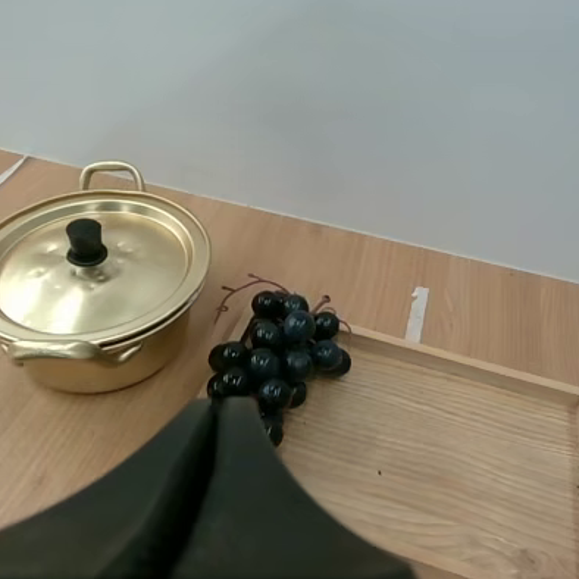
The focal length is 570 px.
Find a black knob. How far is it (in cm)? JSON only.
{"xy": [87, 250], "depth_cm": 39.0}
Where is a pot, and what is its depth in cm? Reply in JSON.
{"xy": [84, 282], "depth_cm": 38.3}
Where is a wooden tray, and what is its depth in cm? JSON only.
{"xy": [460, 462], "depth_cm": 37.1}
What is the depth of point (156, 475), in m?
0.08
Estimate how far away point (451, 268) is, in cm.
53.6
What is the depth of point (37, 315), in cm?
36.5
